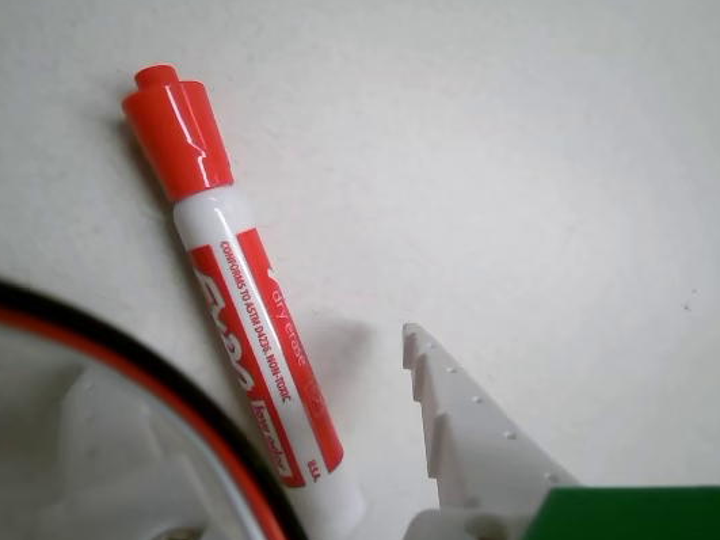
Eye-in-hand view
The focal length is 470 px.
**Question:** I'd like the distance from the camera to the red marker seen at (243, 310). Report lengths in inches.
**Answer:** The camera is 5 inches from the red marker seen at (243, 310).

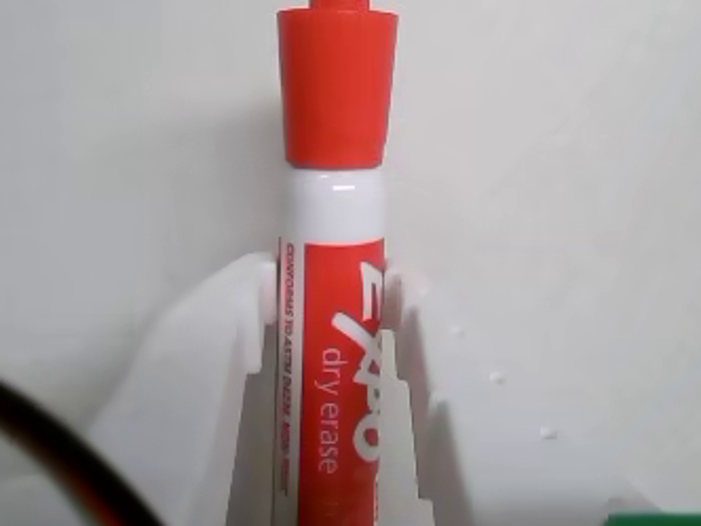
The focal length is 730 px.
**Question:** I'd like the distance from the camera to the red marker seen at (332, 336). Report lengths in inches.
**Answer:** The camera is 5 inches from the red marker seen at (332, 336).

